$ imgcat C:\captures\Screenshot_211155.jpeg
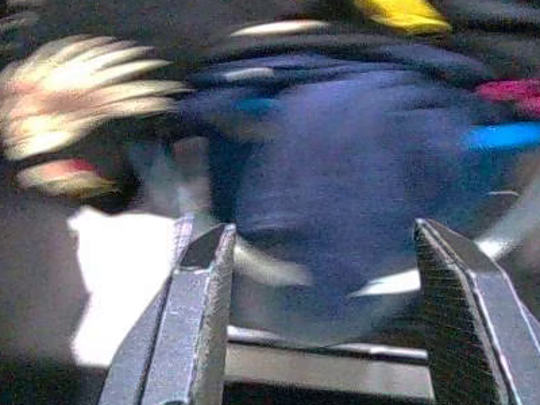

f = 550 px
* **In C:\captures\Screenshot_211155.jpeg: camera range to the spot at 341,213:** 28.1 cm
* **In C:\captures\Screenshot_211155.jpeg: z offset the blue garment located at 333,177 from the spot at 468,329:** 19.6 cm
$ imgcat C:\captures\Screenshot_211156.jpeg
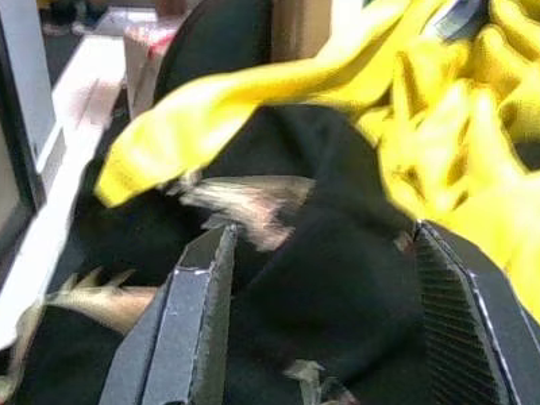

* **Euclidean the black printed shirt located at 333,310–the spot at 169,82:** 30.2 cm
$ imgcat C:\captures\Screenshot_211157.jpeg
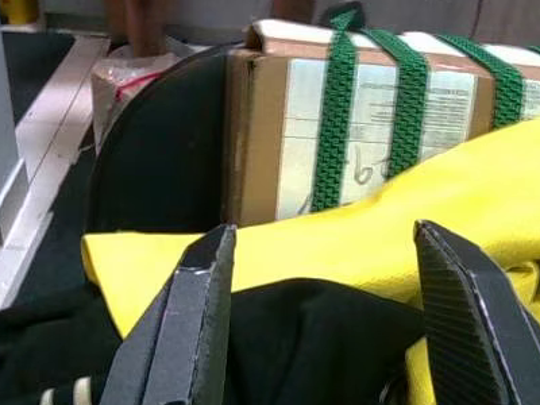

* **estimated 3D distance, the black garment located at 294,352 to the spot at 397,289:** 5.5 cm
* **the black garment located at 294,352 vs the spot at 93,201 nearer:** the black garment located at 294,352
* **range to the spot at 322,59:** 26.8 cm
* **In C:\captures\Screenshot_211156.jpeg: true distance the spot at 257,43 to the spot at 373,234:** 26.9 cm
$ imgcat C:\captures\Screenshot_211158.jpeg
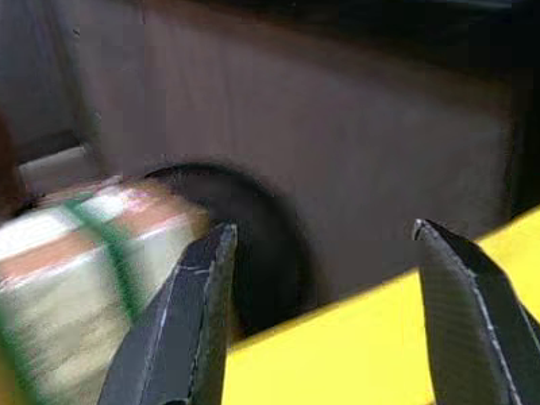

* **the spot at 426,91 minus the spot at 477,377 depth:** 42.9 cm
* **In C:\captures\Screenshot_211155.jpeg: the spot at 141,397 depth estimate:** 7.0 cm
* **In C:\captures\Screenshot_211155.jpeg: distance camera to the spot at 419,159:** 26.4 cm
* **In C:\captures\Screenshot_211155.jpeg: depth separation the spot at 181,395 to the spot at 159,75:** 22.5 cm
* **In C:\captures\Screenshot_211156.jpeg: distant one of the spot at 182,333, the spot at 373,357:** the spot at 373,357
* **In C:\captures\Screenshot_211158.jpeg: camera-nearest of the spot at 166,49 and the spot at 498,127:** the spot at 498,127
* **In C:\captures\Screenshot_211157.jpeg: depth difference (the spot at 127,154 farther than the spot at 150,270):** 17.9 cm
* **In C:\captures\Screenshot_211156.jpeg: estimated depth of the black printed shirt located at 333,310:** 18.3 cm
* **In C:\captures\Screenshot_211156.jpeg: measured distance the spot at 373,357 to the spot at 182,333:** 12.3 cm
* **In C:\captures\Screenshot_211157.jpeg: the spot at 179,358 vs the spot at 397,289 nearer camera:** the spot at 179,358
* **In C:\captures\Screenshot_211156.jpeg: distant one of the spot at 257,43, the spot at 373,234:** the spot at 257,43
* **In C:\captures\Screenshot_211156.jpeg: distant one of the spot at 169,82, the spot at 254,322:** the spot at 169,82
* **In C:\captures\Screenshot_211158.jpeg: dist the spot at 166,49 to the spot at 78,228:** 78.3 cm
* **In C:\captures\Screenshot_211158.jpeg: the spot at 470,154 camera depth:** 48.7 cm
